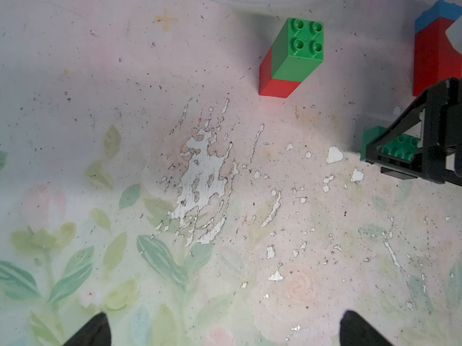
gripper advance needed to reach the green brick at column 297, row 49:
160 mm.
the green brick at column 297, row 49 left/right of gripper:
Right.
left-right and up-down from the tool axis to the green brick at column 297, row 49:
58 mm to the right; 78 mm up.
